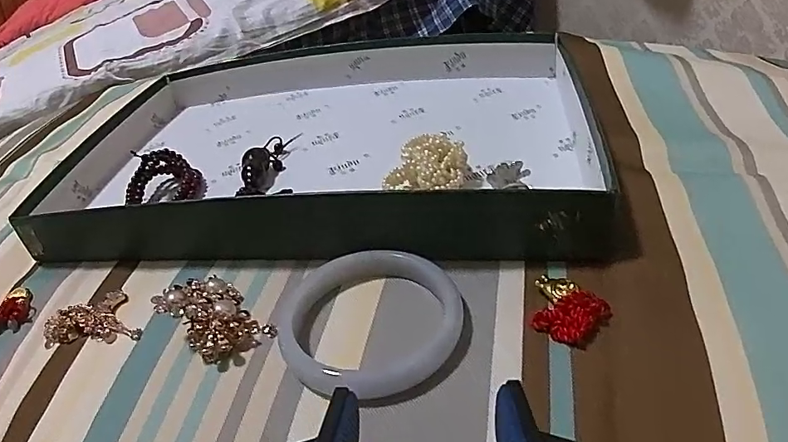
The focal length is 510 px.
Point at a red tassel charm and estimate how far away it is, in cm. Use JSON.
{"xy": [575, 313], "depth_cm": 17.7}
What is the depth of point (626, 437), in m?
0.14
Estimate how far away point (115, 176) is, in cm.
31.9
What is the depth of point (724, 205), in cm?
22.4
